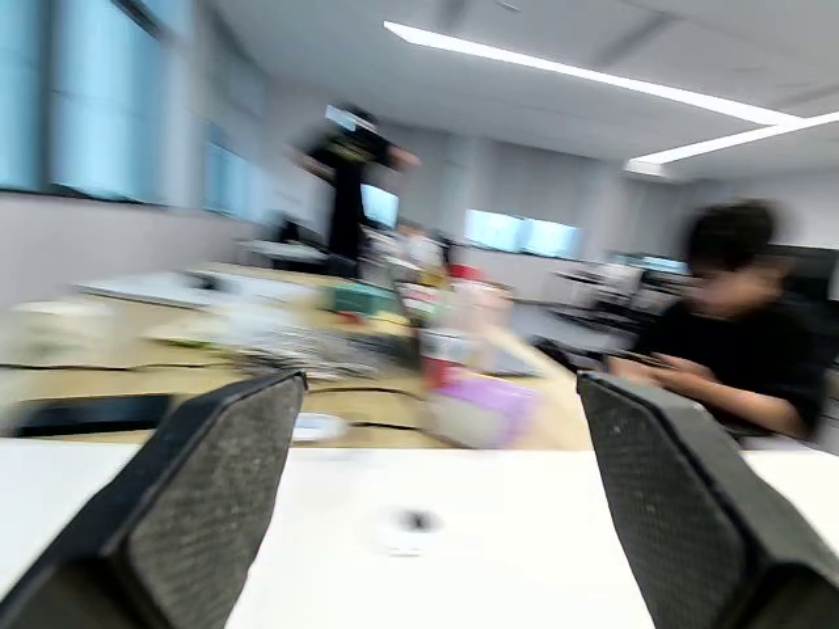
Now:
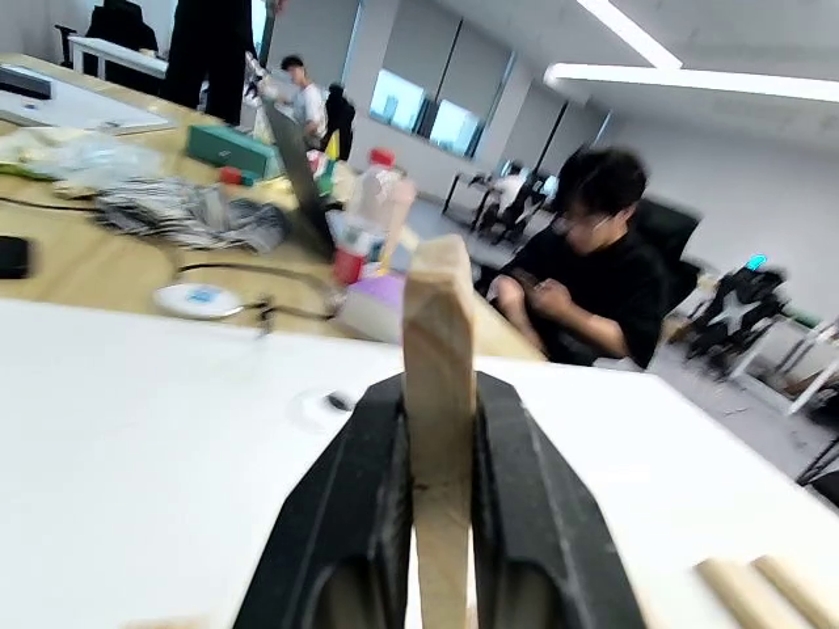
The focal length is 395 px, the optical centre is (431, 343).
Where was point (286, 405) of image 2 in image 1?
[367, 528]
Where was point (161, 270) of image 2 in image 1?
hidden
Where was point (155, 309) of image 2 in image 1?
hidden
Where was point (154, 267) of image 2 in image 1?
hidden
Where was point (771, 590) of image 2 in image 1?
out of view
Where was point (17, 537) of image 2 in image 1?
out of view
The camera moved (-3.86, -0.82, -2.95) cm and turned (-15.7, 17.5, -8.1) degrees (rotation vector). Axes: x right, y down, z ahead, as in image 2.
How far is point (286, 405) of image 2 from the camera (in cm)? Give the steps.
Same point in image 1: (367, 528)
Lens distortion: small
Corrected for the turn = (367, 528) rotated by (15.7, -17.5, 8.1) degrees = (224, 401)
Parallax in x = 224 - 286 = -62 px
Pixels from centre = 224 - 431 = -207 px
Depth = (focal length * move right - pixels from centre * move ahead) / parallax = (395 * (-3.86) - (-207) * (-2.95)) / (-62) = (-1524.7 - 610.65) / (-62) = -2135.35 / (-62) = 34.4 cm
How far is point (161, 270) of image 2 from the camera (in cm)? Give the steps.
Same point in image 1: hidden, so can't triangulate
Depth by eye ~ 45.4 cm
